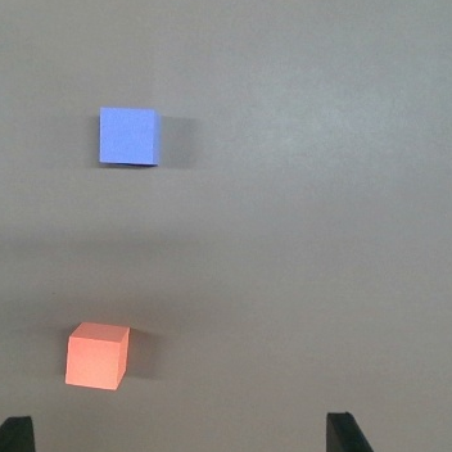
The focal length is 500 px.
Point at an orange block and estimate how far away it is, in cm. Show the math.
Pixel: (98, 357)
Edge pixels: (93, 388), (100, 323)
Apparent size = √((100 - 93)² + (388 - 323)²) = 65 px
Actual size ≈ 8.0 cm
Distance from the camera = focal length · actual size / apparent size = 500 · 8.0 / 65 = 61.5 cm
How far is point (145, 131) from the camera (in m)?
0.54
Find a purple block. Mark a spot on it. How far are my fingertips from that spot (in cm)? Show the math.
Where the fingertips would meet: at (181, 423), depth ≈ 16.4 cm
Purple block: at (130, 136), depth ≈ 54.6 cm
Ahead = object depth - fingertip depth = 54.6 - 16.4 = 38.2 cm
Right of the fingertips ≈ -8.1 cm
Down from the fingertips ≈ -17.5 cm
Straight-line distance = √(ahead² + right² + down²) = √(38.2² + (-8.1)² + (-17.5)²) = 42.8 cm
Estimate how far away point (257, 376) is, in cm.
65.0
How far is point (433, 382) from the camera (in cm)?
64.5
